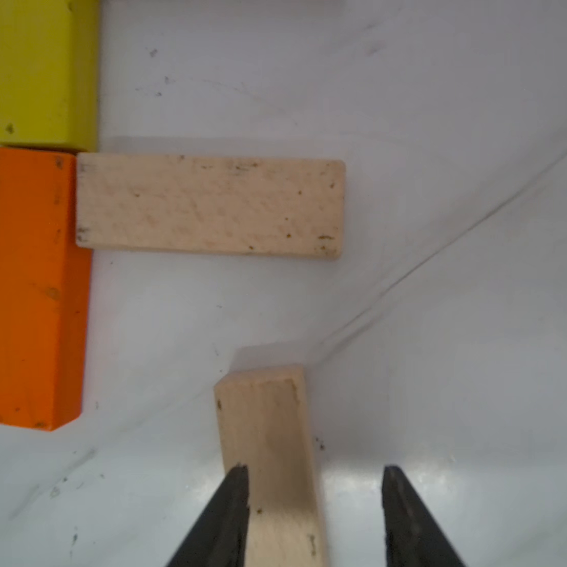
left or right of the gripper, the yellow plank at (42, 33)?
Answer:
Left.
If the jaws kept going straight ahead, would they pass within 3 centimetres of the plain beige plank at (178, 203)? Reply YES or NO.
Answer:
NO.
Tell me the sideways offset of the orange plank at (38, 270) relative to the end effector. A rough figure will do. Say it as you would aloud.
Answer:
Left by nine centimetres.
The orange plank at (38, 270): how far in front of the fingers, along the direction the hand points? A rough figure will do. Say it as you would aloud.
Answer:
Four centimetres.
Which vertical way does the arm shift, in its camera's picture, to aim straight at the orange plank at (38, 270)?
Answer:
Up.
